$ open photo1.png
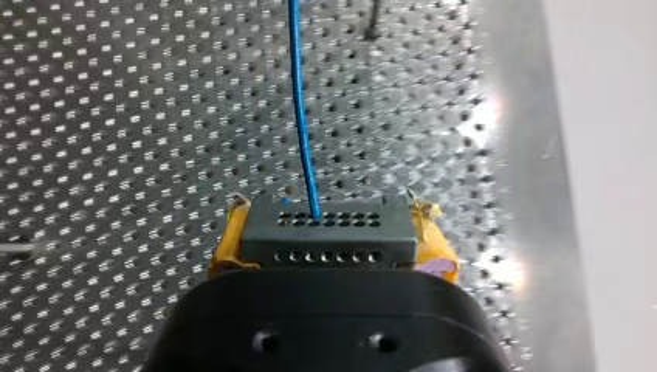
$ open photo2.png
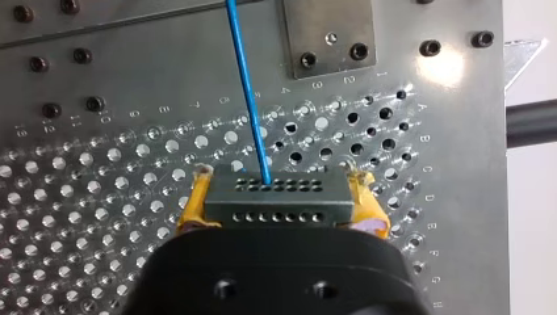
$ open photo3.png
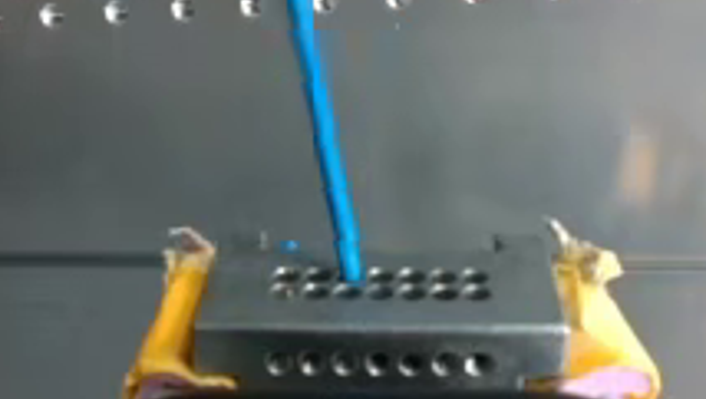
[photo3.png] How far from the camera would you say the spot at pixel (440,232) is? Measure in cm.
Close to 26.6 centimetres.

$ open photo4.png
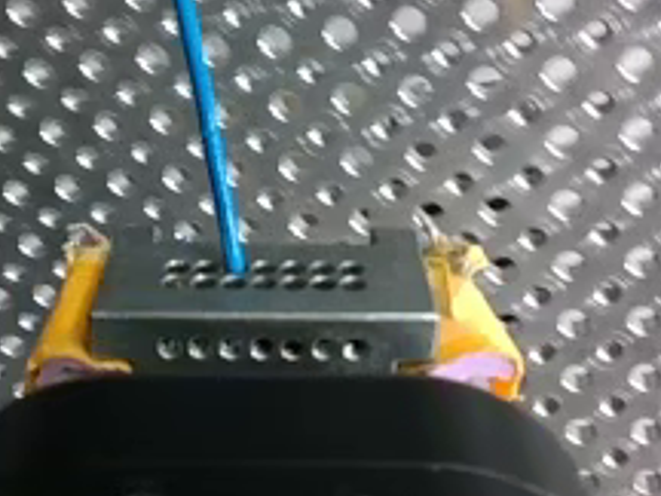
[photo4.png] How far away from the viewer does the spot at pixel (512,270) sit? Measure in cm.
29.2 centimetres, roughly.

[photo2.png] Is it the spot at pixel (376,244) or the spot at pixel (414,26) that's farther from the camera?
The spot at pixel (414,26), by depth.

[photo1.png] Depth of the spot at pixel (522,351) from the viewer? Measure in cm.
Somewhere near 35.1 centimetres.

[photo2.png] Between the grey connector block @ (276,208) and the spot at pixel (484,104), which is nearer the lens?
The grey connector block @ (276,208) is the nearer one.

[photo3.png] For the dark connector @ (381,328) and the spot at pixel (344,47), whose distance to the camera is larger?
Farther: the spot at pixel (344,47)

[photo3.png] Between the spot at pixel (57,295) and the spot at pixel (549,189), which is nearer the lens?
Closer: the spot at pixel (549,189)

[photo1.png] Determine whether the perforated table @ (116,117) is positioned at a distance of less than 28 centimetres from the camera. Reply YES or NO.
NO

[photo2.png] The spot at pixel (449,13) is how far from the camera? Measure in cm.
It's roughly 25.0 centimetres from the lens.

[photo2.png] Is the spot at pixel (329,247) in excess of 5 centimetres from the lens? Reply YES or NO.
YES

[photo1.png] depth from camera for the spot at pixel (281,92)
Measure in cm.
That's 37.4 centimetres.

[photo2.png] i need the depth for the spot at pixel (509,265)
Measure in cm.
28.8 centimetres from the camera.

